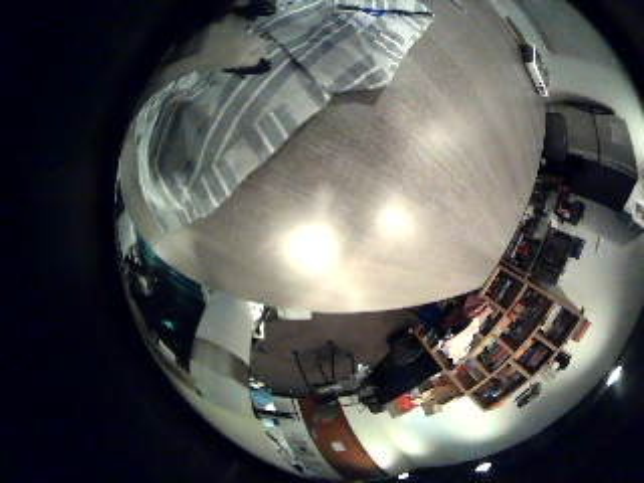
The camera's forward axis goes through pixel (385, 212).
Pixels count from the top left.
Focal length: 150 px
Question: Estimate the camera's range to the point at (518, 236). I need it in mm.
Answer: 1387 millimeters

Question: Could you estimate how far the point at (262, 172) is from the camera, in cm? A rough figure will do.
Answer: 10 centimeters

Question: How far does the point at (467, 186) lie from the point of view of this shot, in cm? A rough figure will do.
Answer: 21 centimeters

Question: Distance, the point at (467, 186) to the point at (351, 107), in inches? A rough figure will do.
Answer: 7 inches

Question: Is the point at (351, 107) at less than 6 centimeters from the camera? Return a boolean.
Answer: False

